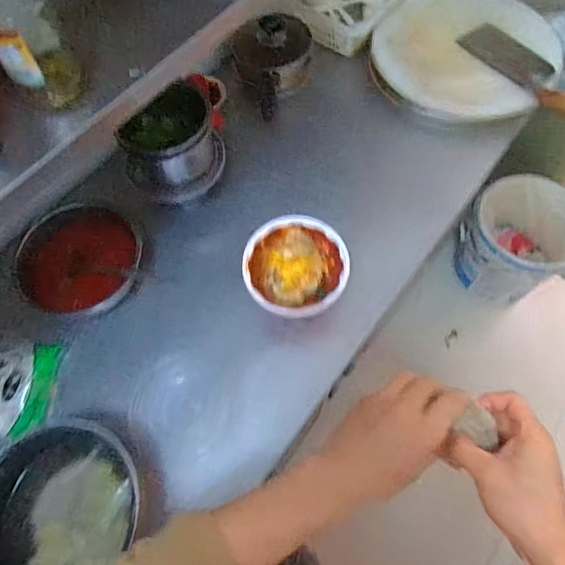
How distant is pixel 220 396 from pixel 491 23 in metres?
0.881

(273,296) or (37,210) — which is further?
(37,210)

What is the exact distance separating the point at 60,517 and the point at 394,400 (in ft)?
1.644

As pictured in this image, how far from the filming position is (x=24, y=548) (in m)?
0.657

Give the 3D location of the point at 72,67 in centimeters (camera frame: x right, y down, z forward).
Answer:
(-21.2, -21.8, 45.8)

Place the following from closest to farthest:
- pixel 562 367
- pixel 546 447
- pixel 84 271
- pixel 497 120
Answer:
pixel 546 447 → pixel 84 271 → pixel 497 120 → pixel 562 367

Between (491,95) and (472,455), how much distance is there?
74.2 cm

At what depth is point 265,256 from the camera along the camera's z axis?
2.385 feet

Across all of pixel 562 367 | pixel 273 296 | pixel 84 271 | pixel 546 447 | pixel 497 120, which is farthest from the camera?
pixel 562 367

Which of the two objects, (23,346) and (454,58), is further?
(454,58)

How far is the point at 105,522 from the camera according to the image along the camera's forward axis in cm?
69.7

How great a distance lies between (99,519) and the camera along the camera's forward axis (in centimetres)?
69.6

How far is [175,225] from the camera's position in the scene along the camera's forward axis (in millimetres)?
823

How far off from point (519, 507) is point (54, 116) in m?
0.545

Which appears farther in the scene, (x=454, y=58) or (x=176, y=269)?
(x=454, y=58)

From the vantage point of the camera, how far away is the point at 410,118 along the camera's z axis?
37.46 inches

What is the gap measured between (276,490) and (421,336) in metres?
1.115

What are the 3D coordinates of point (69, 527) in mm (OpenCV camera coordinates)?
(-286, 322, 684)

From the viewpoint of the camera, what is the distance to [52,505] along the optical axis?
0.675m

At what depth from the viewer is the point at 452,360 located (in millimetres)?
1532

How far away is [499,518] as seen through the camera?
42.2cm

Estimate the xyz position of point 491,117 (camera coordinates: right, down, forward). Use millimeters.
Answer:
(405, -323, 907)

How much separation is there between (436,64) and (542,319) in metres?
1.033
